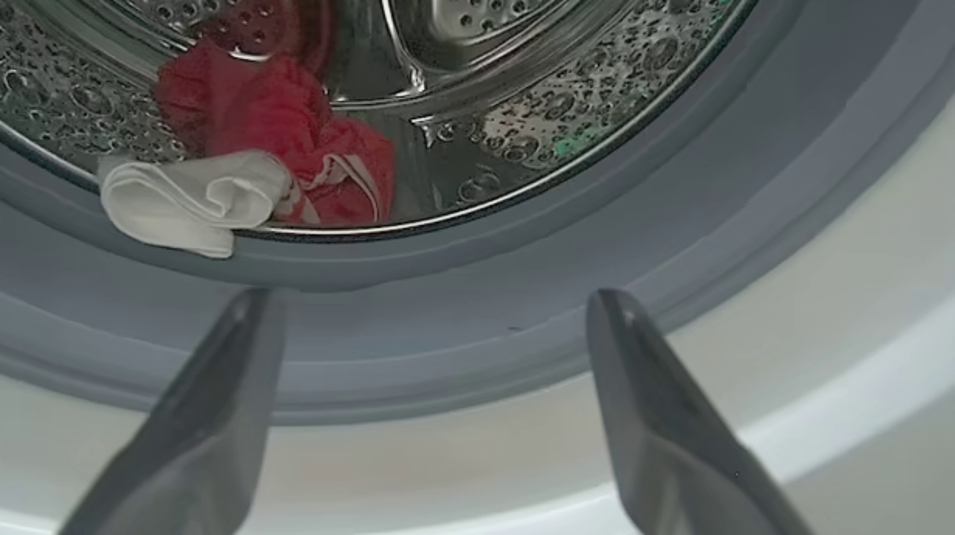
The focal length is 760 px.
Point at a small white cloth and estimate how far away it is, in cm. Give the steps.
Location: (194, 202)
Edge pixels: (104, 210), (279, 203)
Span in the image = sqrt((279 - 104)^2 + (210 - 203)^2) = 175 px
Physical span ≈ 5.3 cm
Distance from the camera = focal length * physical span / span in the image = 760 * 5.3 / 175 = 23.0 cm
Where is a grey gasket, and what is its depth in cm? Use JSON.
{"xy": [542, 261], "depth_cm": 22.1}
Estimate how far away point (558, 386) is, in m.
0.222
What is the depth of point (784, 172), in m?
0.180
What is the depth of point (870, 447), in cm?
22.8
